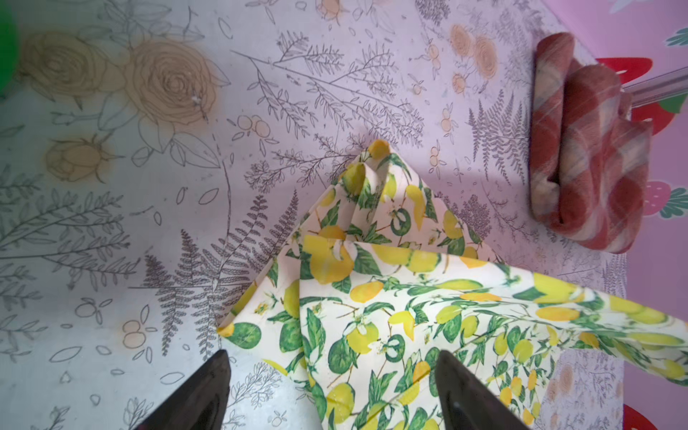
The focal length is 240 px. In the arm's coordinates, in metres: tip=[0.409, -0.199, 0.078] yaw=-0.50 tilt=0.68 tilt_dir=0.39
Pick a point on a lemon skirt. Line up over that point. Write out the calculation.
Lemon skirt: at (391, 316)
Going straight down, the gripper lands at: (291, 323)
Offset right in the image ≈ 0.067 m
Offset up in the image ≈ -0.004 m
Image right, in the arm's axes = (cos(yaw), sin(yaw)) = (cos(-0.50), sin(-0.50)) = (0.878, -0.479)
Image up, in the arm's axes = (-sin(yaw), cos(yaw)) = (0.479, 0.878)
Move = offset right · image right + offset up · image up = 0.067 · (0.878, -0.479) + (-0.004) · (0.479, 0.878) = (0.057, -0.036) m
Goal = tip + move = (0.409, -0.199) + (0.057, -0.036) = (0.466, -0.235) m
Distance to move = √(0.057² + (-0.036)²) = 0.067 m
Lined up already (within 0.02 m)? 0.067 ≥ 0.02, so no
